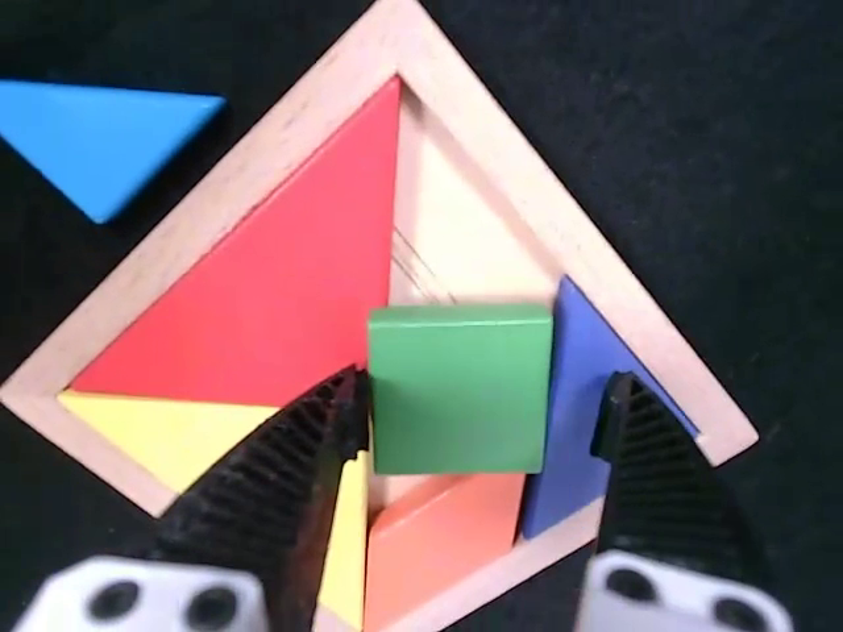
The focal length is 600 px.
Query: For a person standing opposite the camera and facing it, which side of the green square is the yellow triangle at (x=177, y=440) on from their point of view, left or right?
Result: right
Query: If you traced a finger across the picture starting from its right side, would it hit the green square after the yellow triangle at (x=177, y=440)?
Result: no
